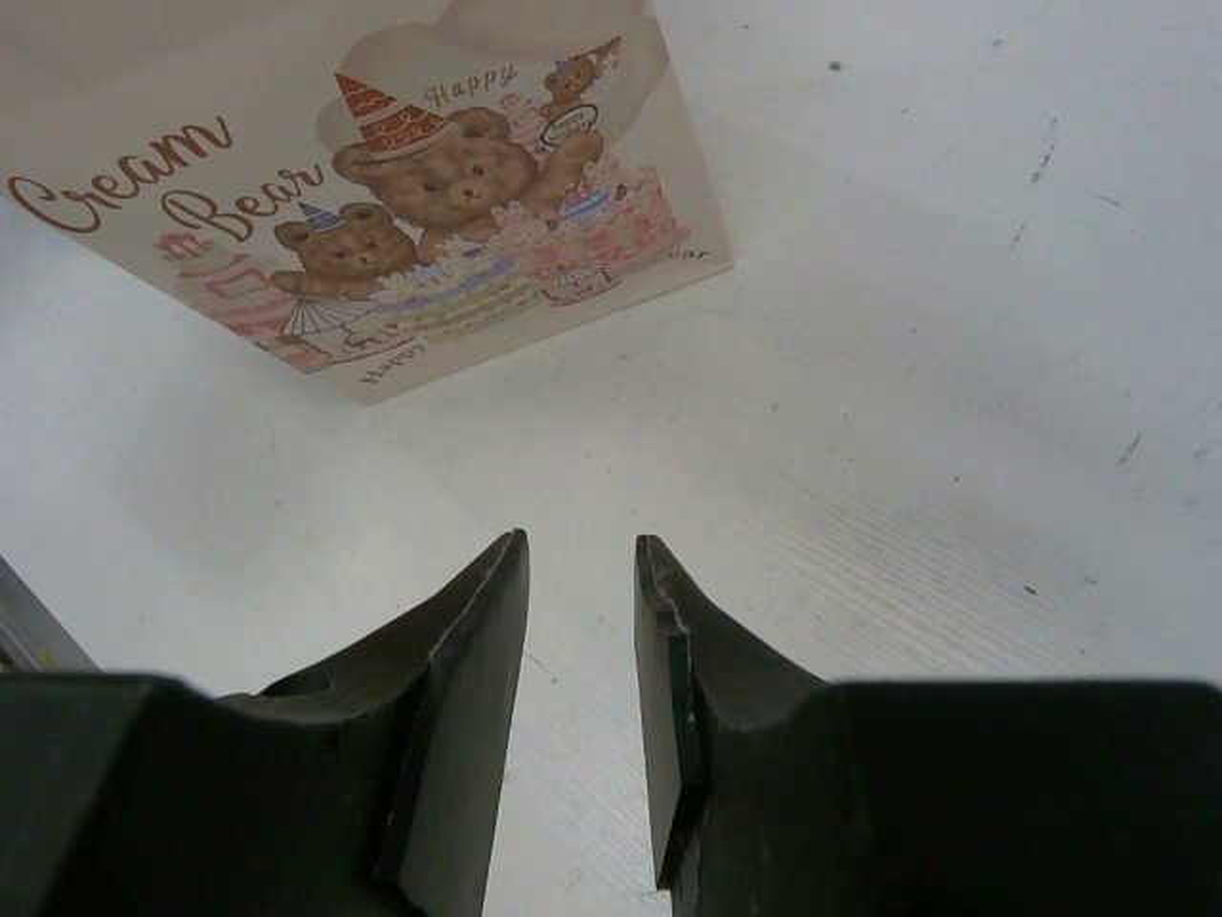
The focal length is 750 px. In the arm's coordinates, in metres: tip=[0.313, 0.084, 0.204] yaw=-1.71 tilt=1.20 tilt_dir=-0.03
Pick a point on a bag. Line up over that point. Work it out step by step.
Bag: pixel (396, 190)
Going straight down, the gripper lands at: (713, 632)
Offset right in the image: about -0.082 m
Offset up in the image: about 0.135 m
Image right, in the arm's axes = (cos(yaw), sin(yaw)) = (cos(-1.71), sin(-1.71)) = (-0.139, -0.990)
Image up, in the arm's axes = (-sin(yaw), cos(yaw)) = (0.990, -0.139)
Move = offset right * image right + offset up * image up = -0.082 * (-0.139, -0.990) + 0.135 * (0.990, -0.139) = (0.145, 0.062) m
Target = tip + move = (0.313, 0.084) + (0.145, 0.062) = (0.458, 0.146) m
Length of the move = sqrt(0.145^2 + 0.062^2) = 0.158 m
Lined up before the move (within 0.02 m)? 0.158 >= 0.02, so no
